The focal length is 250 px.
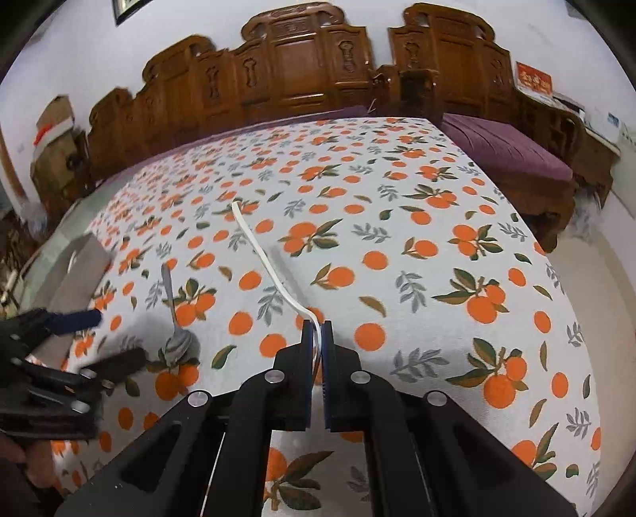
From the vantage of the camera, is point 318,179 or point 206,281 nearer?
point 206,281

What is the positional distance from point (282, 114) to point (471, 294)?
1200mm

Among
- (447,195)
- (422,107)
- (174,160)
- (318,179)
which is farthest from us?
(422,107)

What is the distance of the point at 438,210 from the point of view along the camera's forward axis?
23.7cm

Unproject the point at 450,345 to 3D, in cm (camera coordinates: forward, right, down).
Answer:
(14.4, 9.2, 5.3)

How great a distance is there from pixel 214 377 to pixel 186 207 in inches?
10.88

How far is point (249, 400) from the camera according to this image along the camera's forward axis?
0.066 m

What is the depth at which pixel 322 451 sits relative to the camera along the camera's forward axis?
4.47 inches

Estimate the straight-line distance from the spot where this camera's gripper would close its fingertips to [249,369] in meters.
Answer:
0.064

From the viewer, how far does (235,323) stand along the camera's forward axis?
18.2 cm

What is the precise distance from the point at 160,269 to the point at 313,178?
0.745ft

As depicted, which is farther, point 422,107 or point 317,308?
point 422,107

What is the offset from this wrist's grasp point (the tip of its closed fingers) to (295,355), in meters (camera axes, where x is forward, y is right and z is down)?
(-0.035, -0.010, -0.001)

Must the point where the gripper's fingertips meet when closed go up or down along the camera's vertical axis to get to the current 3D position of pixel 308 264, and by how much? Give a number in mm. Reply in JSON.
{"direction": "up", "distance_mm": 40}

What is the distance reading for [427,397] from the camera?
6.5 cm

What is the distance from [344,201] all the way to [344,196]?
10mm

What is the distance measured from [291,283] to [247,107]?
3.983ft

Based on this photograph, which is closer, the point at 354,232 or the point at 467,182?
the point at 354,232

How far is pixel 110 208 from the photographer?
444mm

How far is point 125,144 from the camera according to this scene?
114.0cm

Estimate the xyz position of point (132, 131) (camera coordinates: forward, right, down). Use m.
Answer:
(1.089, -1.219, -0.910)

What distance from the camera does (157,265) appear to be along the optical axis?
248mm

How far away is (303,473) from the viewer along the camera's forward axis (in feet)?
0.343

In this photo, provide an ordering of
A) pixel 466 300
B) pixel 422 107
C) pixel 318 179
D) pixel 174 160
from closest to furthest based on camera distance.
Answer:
1. pixel 466 300
2. pixel 318 179
3. pixel 174 160
4. pixel 422 107

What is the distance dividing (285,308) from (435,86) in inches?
26.92

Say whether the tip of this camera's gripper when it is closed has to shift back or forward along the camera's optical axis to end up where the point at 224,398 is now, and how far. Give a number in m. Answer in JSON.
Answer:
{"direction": "back", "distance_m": 0.058}

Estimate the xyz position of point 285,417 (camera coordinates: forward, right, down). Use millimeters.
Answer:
(65, -10, 45)
